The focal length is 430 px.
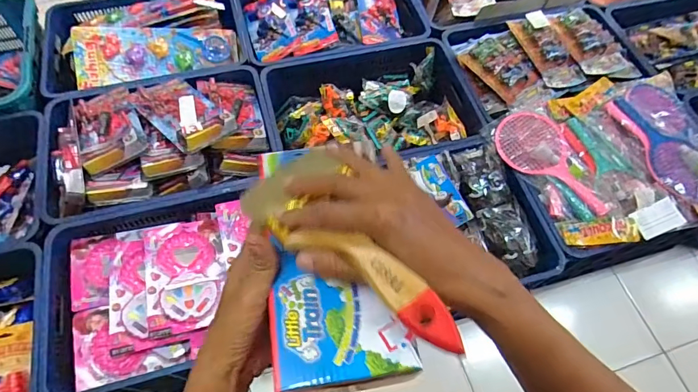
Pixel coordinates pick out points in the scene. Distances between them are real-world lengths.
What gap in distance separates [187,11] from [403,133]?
82.3 centimetres

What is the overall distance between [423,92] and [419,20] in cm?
27.4

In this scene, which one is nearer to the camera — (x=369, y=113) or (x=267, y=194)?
(x=267, y=194)

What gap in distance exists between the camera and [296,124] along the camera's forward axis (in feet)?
4.699

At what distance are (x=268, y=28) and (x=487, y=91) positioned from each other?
744 millimetres

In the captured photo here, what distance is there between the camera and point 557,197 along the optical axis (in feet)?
3.768

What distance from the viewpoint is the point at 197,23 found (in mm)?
1423

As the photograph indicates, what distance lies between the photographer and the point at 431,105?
145.2 cm

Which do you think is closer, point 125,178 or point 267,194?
point 267,194

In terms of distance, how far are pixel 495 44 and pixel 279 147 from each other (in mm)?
785

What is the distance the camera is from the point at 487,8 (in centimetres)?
154.6

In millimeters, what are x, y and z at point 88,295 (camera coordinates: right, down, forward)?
(-637, 242, 1045)

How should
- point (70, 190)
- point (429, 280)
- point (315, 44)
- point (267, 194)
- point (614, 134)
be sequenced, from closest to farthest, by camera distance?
point (429, 280), point (267, 194), point (70, 190), point (614, 134), point (315, 44)

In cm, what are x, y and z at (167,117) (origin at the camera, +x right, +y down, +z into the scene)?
(-47.3, -20.6, 111.8)

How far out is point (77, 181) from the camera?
3.419ft

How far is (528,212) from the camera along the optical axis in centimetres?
116.5

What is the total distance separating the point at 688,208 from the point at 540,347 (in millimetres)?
1170

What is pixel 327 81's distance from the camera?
56.37 inches

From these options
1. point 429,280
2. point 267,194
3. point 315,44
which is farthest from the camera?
point 315,44

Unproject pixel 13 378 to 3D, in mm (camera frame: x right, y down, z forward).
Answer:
(-760, 414, 969)

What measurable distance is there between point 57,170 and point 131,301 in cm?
41.4

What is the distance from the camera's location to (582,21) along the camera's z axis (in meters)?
1.496

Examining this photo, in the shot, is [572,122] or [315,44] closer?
[572,122]
